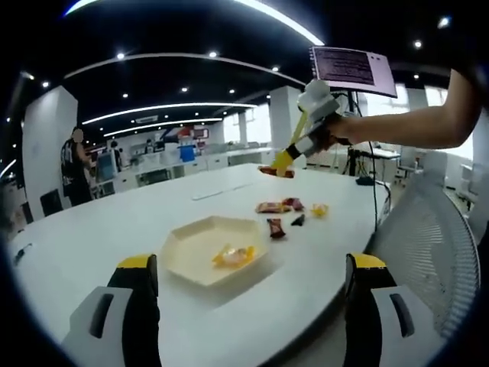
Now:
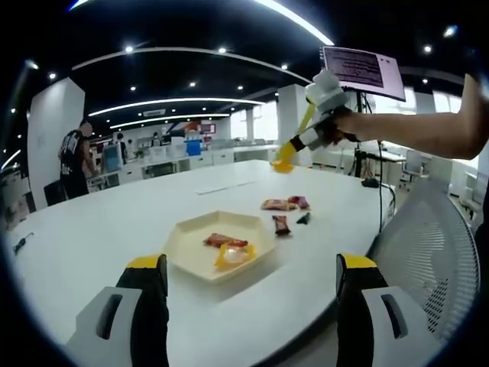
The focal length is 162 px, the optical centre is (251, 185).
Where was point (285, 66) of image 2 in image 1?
[276, 68]
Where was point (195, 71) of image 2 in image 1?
[187, 76]
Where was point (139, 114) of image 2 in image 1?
[132, 121]
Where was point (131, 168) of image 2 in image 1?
[126, 176]
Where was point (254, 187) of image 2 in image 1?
[248, 191]
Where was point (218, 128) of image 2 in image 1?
[211, 133]
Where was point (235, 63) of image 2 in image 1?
[226, 67]
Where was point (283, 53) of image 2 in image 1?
[273, 56]
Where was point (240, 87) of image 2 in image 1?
[231, 91]
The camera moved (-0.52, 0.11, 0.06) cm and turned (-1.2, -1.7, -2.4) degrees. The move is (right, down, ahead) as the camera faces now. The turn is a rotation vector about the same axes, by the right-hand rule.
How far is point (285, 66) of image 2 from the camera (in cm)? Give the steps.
Same point in image 1: (276, 68)
Lens distortion: too large to triangulate
Depth ≈ 291.1 cm
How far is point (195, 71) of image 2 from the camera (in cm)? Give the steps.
Same point in image 1: (187, 76)
Lens distortion: too large to triangulate
Depth ≈ 287.9 cm
